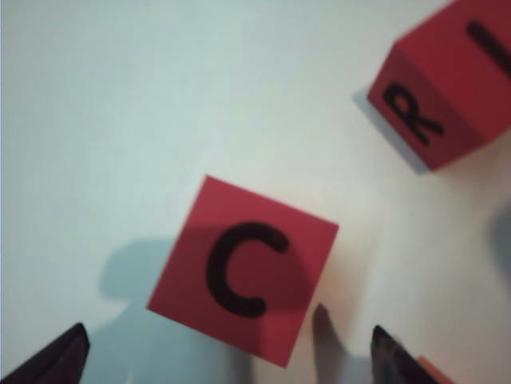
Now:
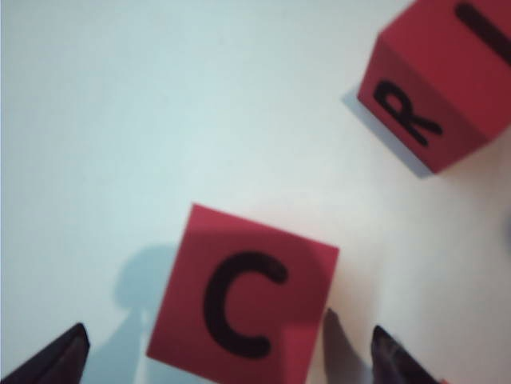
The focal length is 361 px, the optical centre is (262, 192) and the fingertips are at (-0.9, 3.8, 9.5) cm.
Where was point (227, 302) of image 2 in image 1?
[229, 266]
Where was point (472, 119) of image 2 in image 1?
[472, 122]
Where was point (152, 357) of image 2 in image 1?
[153, 310]
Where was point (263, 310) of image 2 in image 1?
[262, 275]
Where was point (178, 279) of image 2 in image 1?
[185, 243]
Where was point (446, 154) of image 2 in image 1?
[445, 153]
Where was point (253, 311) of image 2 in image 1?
[252, 275]
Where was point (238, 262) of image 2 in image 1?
[242, 230]
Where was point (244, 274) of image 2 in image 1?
[247, 241]
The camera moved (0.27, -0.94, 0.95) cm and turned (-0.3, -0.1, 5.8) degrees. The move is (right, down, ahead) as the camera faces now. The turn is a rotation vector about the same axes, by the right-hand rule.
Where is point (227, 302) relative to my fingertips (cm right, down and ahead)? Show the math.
Match in image 1: (229, 266)
Lens distortion: small
Without the rotation = (229, 266) rotated by (0.3, 0.1, -5.8) degrees = (237, 267)
Parallax in y = 267 - 302 = -35 px
Pixels from centre = 267 - 192 = 75 px
Depth = (focal length * move down - pixels from centre * move ahead) / parallax = (361 * (-0.94) - 75 * 0.95) / (-35) = (-339.34 - 71.25) / (-35) = -410.59 / (-35) = 11.7 cm
Right of the camera = (x - centre x) * depth / focal length = (227 - 262) * 11.7 / 361 = -1.1 cm
Down from the camera = (y - centre y) * depth / focal length = (302 - 192) * 11.7 / 361 = 3.6 cm
From the fingertips = (right, down, depth) - fingertips = (-1.1, 3.6, 11.7) - (-0.9, 3.8, 9.5) = (-0.2, -0.2, 2.2) cm
Would the fingertips close on that exact spot? no
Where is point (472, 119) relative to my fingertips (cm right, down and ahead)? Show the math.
Match in image 1: (472, 122)
Lens distortion: small
Without the rotation = (472, 122) rotated by (0.3, 0.1, -5.8) degrees = (465, 99)
Parallax in y = 99 - 119 = -20 px
Pixels from centre = 99 - 192 = -93 px
Depth = (focal length * move down - pixels from centre * move ahead) / parallax = (361 * (-0.94) - (-93) * 0.95) / (-20) = (-339.34 - (-88.35)) / (-20) = -250.99 / (-20) = 12.5 cm
Right of the camera = (x - centre x) * depth / focal length = (472 - 262) * 12.5 / 361 = 7.3 cm
Down from the camera = (y - centre y) * depth / focal length = (119 - 192) * 12.5 / 361 = -2.5 cm
From the fingertips = (right, down, depth) - fingertips = (7.3, -2.5, 12.5) - (-0.9, 3.8, 9.5) = (8.2, -6.3, 3.0) cm
Would the fingertips close on that exact spot? no
